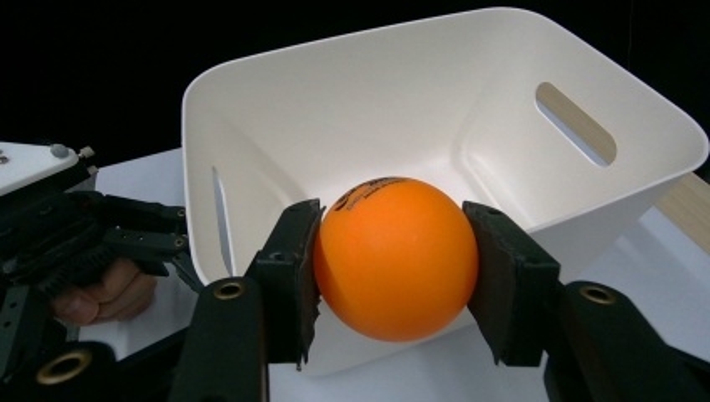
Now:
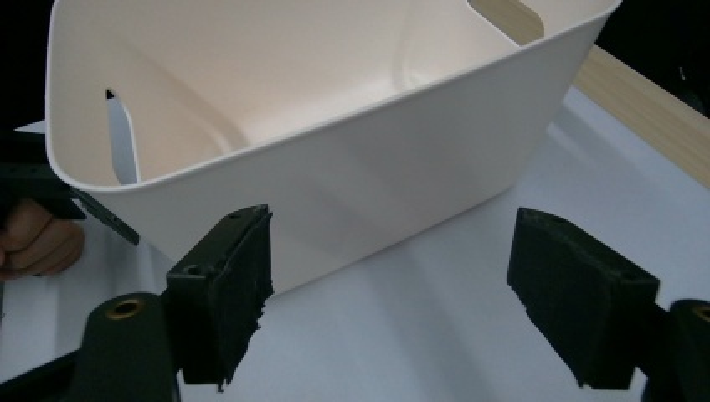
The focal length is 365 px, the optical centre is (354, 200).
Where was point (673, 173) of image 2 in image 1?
out of view
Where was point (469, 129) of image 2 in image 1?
[551, 249]
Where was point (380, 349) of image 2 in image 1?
out of view
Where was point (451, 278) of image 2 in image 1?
[506, 370]
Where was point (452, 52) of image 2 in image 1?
[515, 144]
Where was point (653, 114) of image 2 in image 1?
[706, 215]
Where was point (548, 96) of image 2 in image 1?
[624, 221]
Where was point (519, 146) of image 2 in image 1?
[586, 255]
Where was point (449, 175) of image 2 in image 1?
hidden
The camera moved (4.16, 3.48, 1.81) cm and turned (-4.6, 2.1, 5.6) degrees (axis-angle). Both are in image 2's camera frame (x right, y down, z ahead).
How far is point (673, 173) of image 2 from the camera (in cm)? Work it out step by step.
Match in image 1: out of view, so can't triangulate
Depth by eye ≈ 28.3 cm
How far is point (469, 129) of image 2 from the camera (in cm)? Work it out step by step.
Match in image 1: (551, 249)
Lens distortion: small
Without the rotation = (551, 249) rotated by (4.6, -2.1, -5.6) degrees = (535, 201)
Disparity in y = 201 - 129 = 72 px
Pixels from centre = 201 - 200 = 1 px
Depth = (focal length * move down - pixels from centre * move ahead) / disparity = (365 * 3.48 - 1 * 1.81) / 72 = (1270.2 - 1.81) / 72 = 1268.39 / 72 = 17.6 cm
